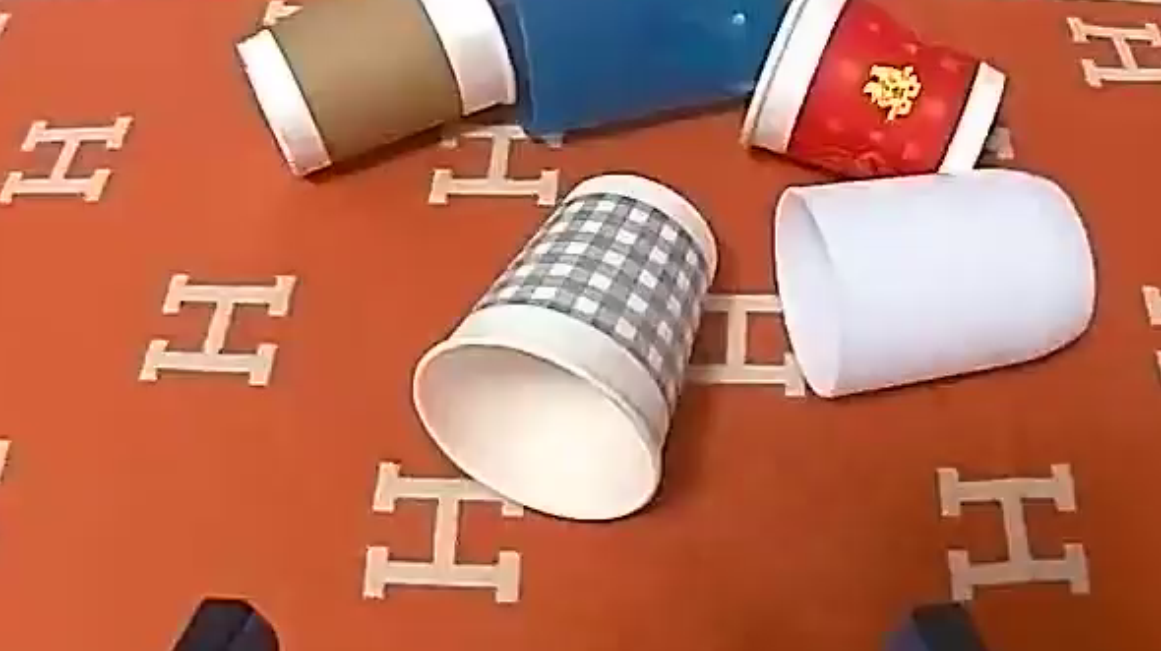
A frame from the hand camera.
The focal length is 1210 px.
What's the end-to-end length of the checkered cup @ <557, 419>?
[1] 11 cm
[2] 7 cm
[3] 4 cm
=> 1
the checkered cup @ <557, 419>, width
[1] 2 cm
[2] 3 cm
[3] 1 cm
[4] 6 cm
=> 4
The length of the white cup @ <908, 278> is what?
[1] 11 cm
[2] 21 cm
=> 1
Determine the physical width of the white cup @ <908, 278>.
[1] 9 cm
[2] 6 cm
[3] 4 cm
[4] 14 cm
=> 2
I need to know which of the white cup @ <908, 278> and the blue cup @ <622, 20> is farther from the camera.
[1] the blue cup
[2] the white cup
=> 1
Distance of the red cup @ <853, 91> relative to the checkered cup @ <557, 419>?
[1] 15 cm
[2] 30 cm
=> 1
